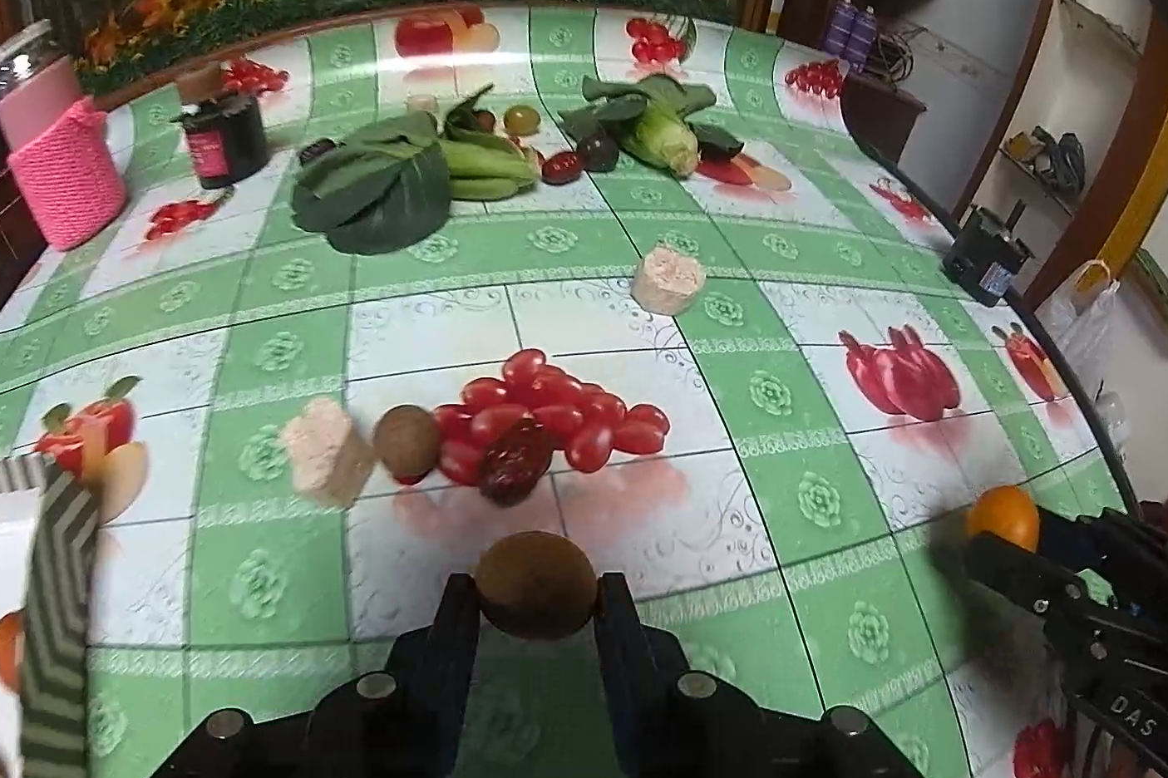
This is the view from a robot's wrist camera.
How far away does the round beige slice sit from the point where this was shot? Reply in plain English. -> The round beige slice has a depth from the camera of 0.199m.
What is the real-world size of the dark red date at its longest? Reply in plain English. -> The estimate for the length of the dark red date is 0.026m.
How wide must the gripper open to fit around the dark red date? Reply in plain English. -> The dark red date is approximately 0.017m in width.
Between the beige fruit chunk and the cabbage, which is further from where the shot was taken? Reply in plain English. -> Comparing the beige fruit chunk and the cabbage, the more distant object is the cabbage.
